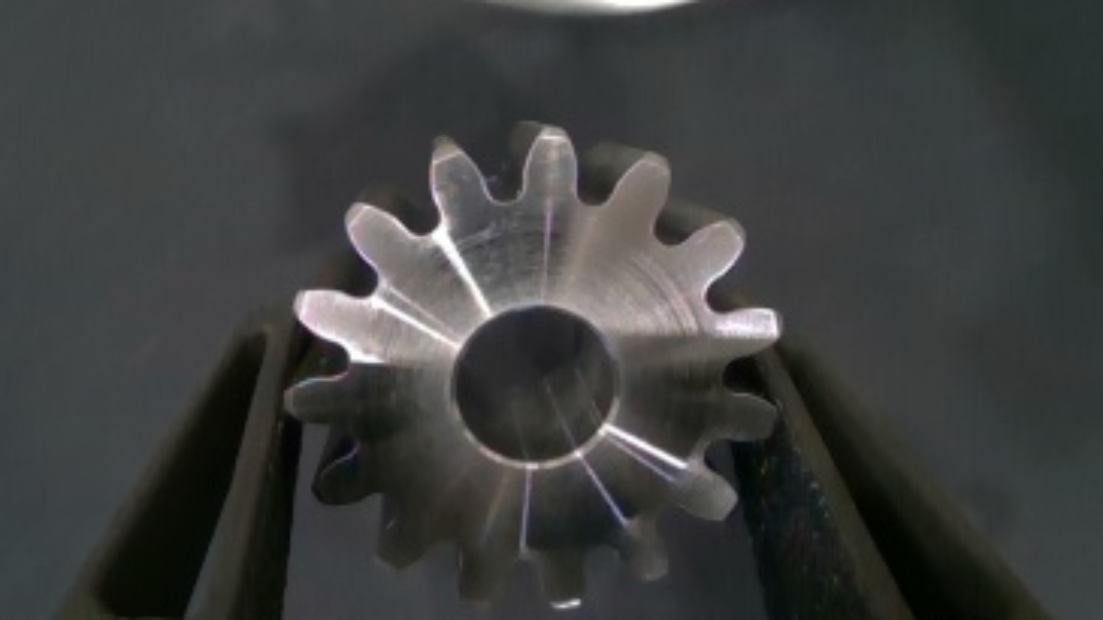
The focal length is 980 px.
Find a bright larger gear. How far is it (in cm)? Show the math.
Position in the image: (539, 391)
Edges: (515, 565), (557, 132)
Size in pixels = sqrt((557 - 515)^2 + (565 - 132)^2) = 435 px
Real size ≈ 4.5 cm
Distance from the camera = focal length * real size / size in pixels = 980 * 4.5 / 435 = 10.1 cm
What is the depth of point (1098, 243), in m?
0.180
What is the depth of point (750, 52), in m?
0.170
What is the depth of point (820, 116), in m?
0.173
